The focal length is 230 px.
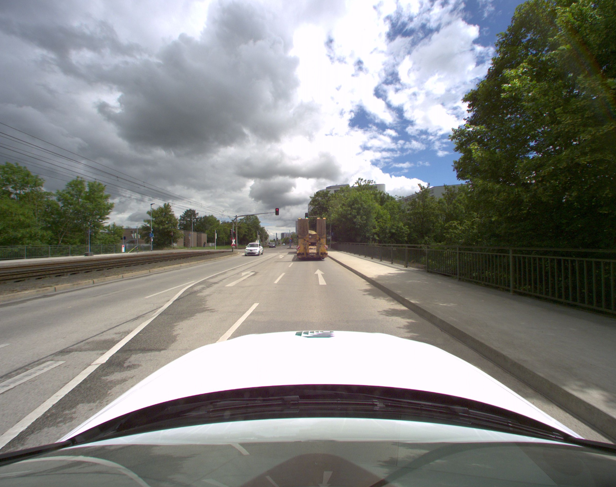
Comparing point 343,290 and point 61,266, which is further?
point 61,266

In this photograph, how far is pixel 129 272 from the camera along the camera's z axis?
1197 cm

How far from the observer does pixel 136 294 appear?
7320 millimetres

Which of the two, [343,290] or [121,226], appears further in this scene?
[121,226]

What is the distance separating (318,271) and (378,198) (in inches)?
1722

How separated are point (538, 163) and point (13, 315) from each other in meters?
11.7

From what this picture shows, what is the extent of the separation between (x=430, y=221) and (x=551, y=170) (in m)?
35.8

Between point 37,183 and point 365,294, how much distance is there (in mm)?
43272

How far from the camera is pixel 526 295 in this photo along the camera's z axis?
18.4 ft

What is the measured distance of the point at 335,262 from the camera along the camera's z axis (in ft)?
57.2

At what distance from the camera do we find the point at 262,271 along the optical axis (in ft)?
41.2

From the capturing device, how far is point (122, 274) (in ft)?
36.7

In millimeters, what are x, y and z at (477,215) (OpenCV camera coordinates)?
(4817, -786, 6583)

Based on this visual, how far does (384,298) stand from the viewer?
6.34m

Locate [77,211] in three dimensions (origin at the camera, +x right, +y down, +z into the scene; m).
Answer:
(-29.21, -4.05, 30.20)

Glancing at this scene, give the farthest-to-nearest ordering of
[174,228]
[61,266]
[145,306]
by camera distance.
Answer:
[174,228]
[61,266]
[145,306]

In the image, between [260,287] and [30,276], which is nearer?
[260,287]

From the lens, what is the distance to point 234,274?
11649mm

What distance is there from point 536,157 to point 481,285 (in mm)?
3851

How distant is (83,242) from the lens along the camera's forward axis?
32.3 meters

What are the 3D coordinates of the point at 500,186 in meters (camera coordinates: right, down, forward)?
(4.82, -1.41, 5.78)

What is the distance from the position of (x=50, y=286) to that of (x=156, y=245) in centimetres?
4506

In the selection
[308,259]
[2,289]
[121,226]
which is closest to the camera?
[2,289]
